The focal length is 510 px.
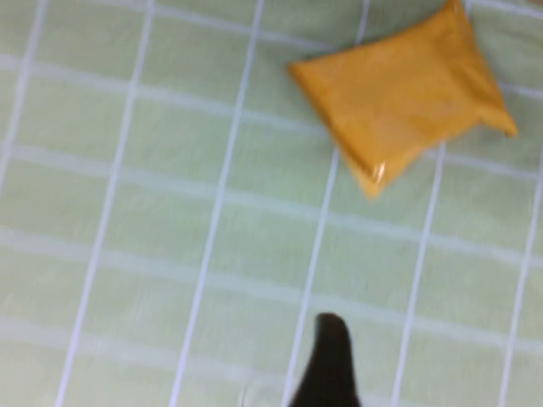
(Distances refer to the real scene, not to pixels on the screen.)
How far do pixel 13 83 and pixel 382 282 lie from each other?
18.6 cm

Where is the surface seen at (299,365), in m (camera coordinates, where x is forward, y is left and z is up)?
(0.230, -0.013, -0.067)

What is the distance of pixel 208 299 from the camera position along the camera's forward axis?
0.229 metres

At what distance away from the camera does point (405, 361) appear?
9.16 inches

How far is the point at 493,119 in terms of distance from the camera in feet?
0.746

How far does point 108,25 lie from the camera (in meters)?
0.232

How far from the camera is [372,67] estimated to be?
0.221m

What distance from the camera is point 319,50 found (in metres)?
0.239

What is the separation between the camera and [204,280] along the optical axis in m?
0.230

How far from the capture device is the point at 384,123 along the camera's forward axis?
0.219 metres

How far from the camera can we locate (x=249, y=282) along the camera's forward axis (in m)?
0.231

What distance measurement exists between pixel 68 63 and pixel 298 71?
102 mm

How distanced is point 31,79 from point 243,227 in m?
0.113

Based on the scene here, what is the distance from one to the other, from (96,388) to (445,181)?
181 mm

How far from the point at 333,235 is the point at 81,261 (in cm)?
11.2

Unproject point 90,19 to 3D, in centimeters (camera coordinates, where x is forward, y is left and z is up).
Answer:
(23.1, 8.0, 8.7)

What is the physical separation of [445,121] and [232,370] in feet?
0.465

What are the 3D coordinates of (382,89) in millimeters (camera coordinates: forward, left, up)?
(220, -48, 53)
